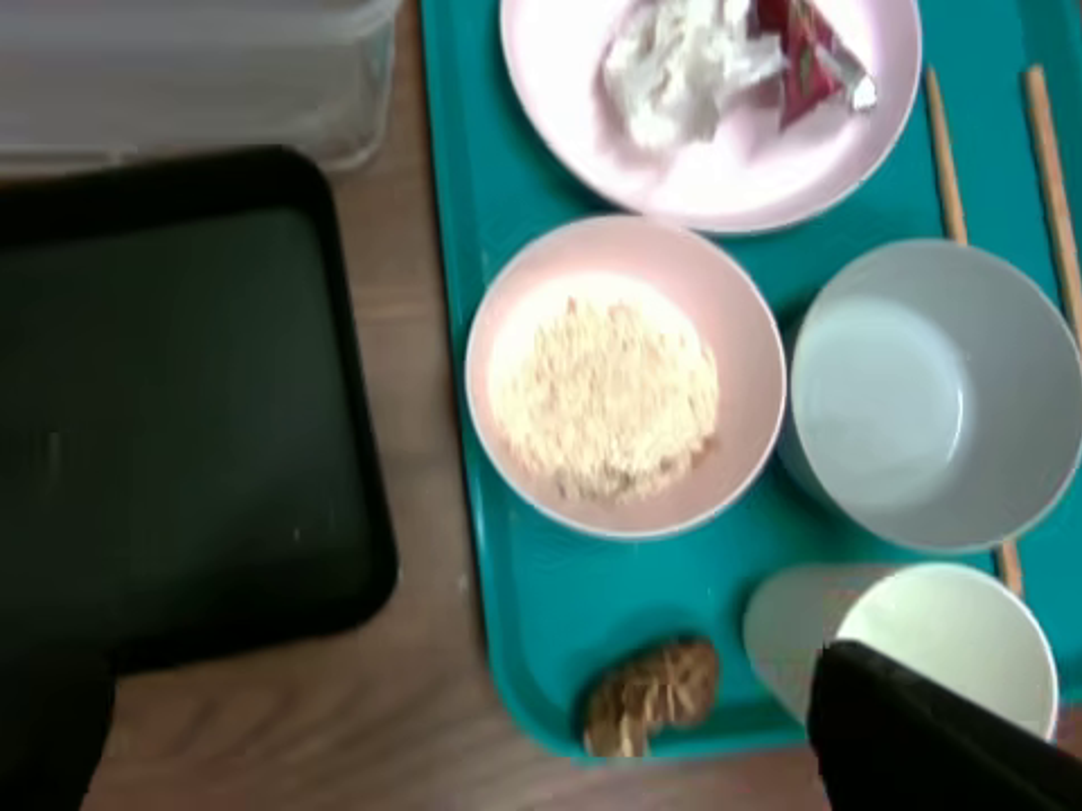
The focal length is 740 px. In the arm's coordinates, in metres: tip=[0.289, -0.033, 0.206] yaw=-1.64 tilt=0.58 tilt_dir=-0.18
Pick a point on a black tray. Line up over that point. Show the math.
Black tray: pixel (37, 406)
Going straight down, the gripper lands at: (424, 550)
Gap right in the image ≈ -0.159 m
Gap up in the image ≈ 0.057 m
Image right, in the arm's axes = (cos(yaw), sin(yaw)) = (cos(-1.64), sin(-1.64)) = (-0.069, -0.998)
Image up, in the arm's axes = (-sin(yaw), cos(yaw)) = (0.998, -0.069)
Move = gap right · image right + gap up · image up = -0.159 · (-0.069, -0.998) + 0.057 · (0.998, -0.069) = (0.068, 0.155) m
New position = tip + move = (0.289, -0.033) + (0.068, 0.155) = (0.357, 0.122) m
Length of the move = √(0.068² + 0.155²) = 0.169 m
Lined up to begin with (within 0.02 m)? 0.169 ≥ 0.02, so no
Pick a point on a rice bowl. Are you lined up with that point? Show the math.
Rice bowl: pixel (625, 375)
Going straight down, the gripper lands at: (424, 550)
Gap right in the image ≈ 0.081 m
Gap up in the image ≈ 0.073 m
Image right, in the arm's axes = (cos(yaw), sin(yaw)) = (cos(-1.64), sin(-1.64)) = (-0.069, -0.998)
Image up, in the arm's axes = (-sin(yaw), cos(yaw)) = (0.998, -0.069)
Move = gap right · image right + gap up · image up = 0.081 · (-0.069, -0.998) + 0.073 · (0.998, -0.069) = (0.067, -0.086) m
New position = tip + move = (0.289, -0.033) + (0.067, -0.086) = (0.356, -0.119) m
Length of the move = √(0.067² + (-0.086)²) = 0.109 m
Lined up (within 0.02 m)? 0.109 ≥ 0.02, so no
